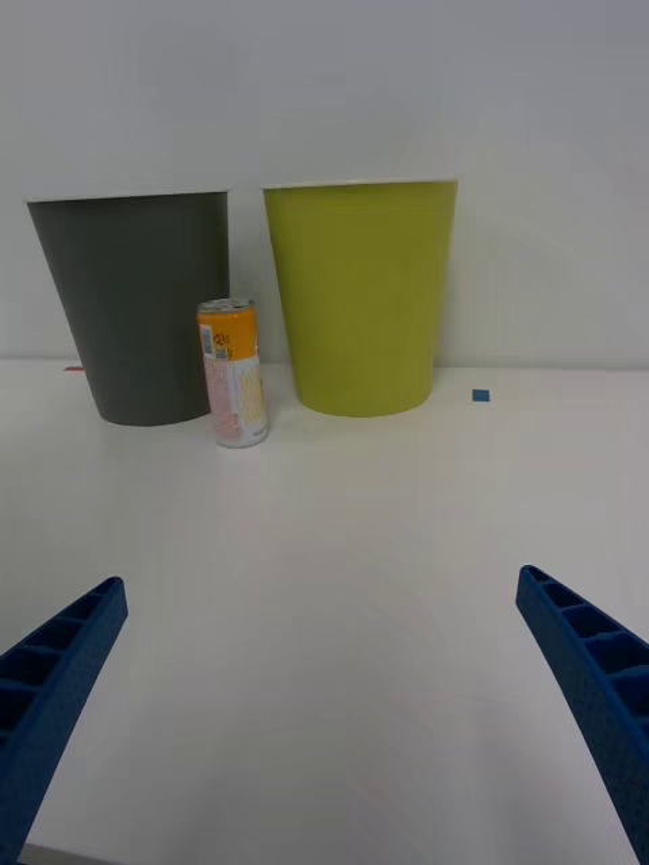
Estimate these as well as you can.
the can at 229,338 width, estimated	0.051 m
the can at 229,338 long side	0.138 m
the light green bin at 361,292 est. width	0.165 m
